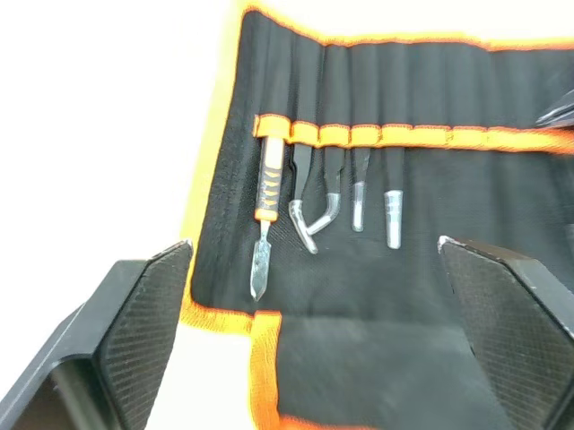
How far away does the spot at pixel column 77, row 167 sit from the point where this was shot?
17.9 cm.

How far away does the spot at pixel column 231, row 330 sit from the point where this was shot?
14.4 cm.

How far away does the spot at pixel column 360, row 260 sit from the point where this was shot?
15.3 cm.

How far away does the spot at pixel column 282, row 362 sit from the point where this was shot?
13.8 cm.

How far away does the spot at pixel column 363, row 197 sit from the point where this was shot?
16.1 cm.

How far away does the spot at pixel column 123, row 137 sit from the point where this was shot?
18.2 cm.

